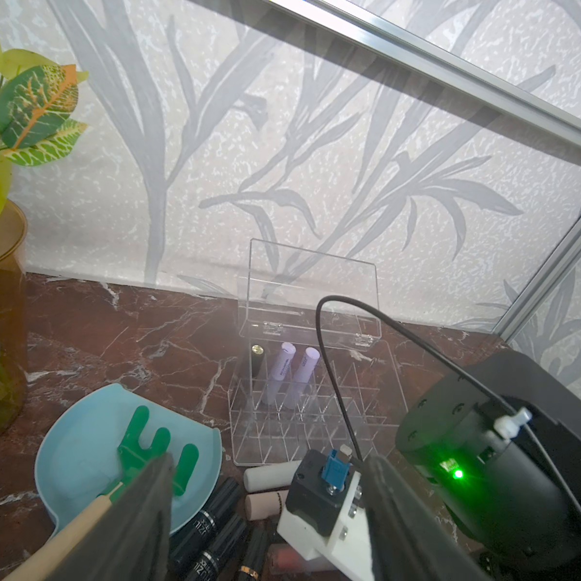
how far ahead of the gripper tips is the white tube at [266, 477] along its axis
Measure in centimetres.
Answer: around 13.5 cm
